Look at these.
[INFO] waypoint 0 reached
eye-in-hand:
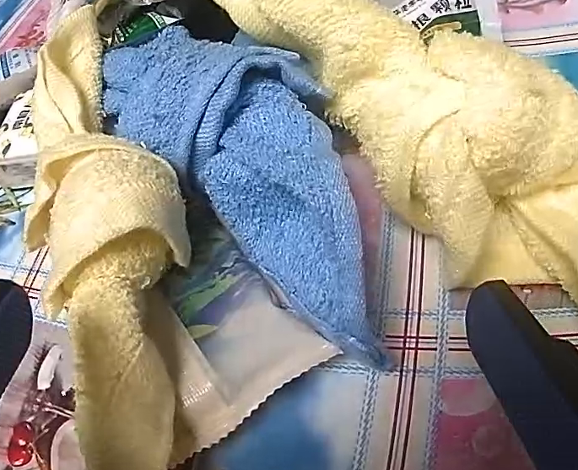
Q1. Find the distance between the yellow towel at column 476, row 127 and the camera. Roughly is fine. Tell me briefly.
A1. Estimated at 139 millimeters.

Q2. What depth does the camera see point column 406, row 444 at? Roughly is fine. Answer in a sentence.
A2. That's 141 millimeters.

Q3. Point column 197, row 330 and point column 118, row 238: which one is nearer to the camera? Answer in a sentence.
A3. Pretty sure it's point column 118, row 238.

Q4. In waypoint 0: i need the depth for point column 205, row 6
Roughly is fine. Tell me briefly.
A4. Roughly 213 millimeters.

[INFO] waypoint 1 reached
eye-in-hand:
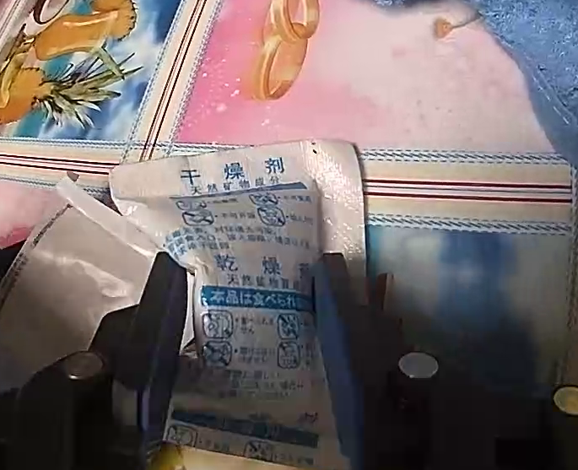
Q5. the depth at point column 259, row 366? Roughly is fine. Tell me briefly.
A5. 136 millimeters, roughly.

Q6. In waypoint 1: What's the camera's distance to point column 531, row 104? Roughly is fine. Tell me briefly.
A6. Approximately 133 millimeters.

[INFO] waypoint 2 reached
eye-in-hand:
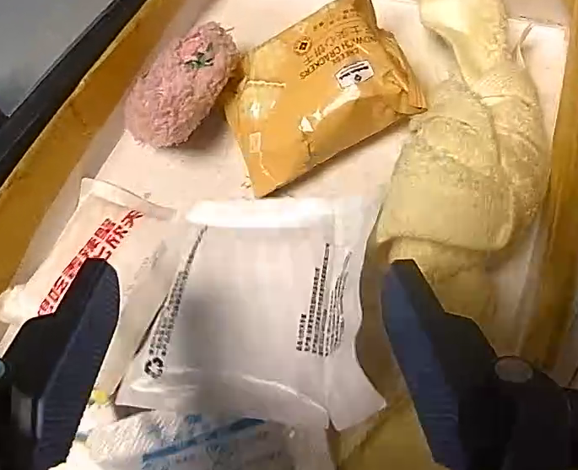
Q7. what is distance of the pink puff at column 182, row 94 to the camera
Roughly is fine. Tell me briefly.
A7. Maybe 189 millimeters.

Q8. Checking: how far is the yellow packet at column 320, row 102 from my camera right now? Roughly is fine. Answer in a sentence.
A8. The depth is 174 millimeters.

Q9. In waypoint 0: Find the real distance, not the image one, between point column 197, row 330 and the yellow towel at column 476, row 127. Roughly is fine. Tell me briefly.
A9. Straight line: 109 millimeters.

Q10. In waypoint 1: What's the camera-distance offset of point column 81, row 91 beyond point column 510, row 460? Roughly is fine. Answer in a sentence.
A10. Point column 81, row 91 is farther by 132 millimeters.

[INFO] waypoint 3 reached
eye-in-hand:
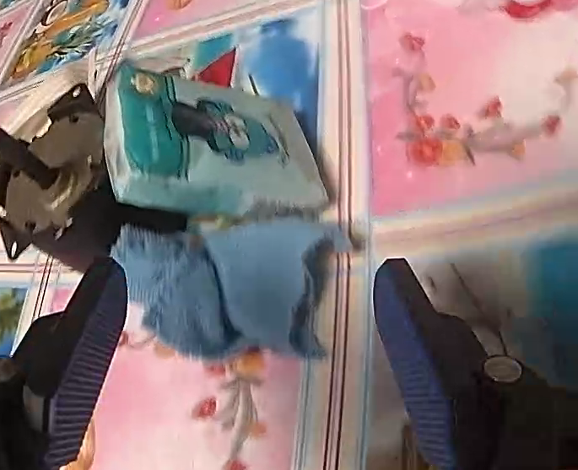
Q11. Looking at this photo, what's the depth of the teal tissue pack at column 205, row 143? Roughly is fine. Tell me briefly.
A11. About 166 millimeters.

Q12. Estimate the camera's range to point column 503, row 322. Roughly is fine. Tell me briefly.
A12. About 151 millimeters from the camera.

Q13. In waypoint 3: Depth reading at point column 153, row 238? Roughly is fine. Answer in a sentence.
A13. I'd estimate 176 millimeters.

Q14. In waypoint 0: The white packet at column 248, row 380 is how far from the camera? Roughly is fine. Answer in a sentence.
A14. Its depth is about 150 millimeters.

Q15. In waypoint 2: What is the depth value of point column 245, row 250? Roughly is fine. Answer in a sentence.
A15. Its depth is about 159 millimeters.

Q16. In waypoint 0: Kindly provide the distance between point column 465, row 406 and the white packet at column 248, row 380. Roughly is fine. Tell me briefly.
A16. Best guess: 64 millimeters.

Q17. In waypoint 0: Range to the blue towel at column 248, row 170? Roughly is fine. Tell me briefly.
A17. About 165 millimeters from the camera.

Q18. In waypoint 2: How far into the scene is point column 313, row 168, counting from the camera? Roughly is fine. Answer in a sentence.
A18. Its depth is about 188 millimeters.

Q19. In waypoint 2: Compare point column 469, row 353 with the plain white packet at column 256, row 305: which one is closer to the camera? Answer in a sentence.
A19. Point column 469, row 353 is closest.

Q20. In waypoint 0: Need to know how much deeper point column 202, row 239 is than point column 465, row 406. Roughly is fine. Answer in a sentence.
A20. The gap is 49 millimeters.

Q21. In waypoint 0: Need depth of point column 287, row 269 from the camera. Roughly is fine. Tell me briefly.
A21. About 159 millimeters from the camera.

